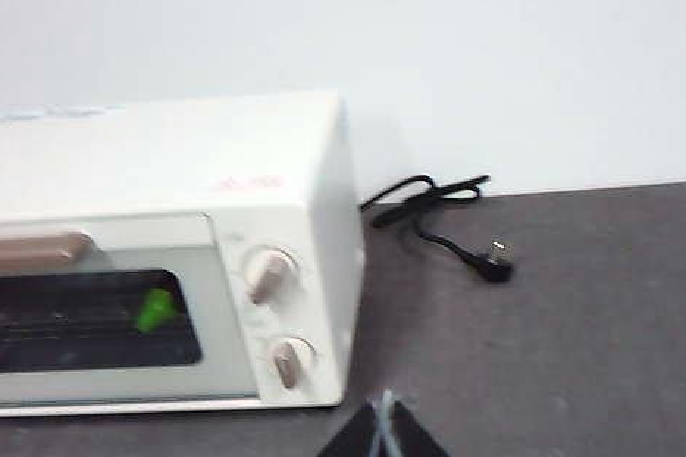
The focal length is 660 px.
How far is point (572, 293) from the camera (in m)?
0.64
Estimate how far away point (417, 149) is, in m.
0.78
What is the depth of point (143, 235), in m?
0.42
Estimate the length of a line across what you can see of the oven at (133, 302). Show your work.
Actual size ≈ 25.6 cm
Edge pixels: (126, 106), (137, 411)
Apparent size = √((137 − 126)² + (411 − 106)²) = 305 px
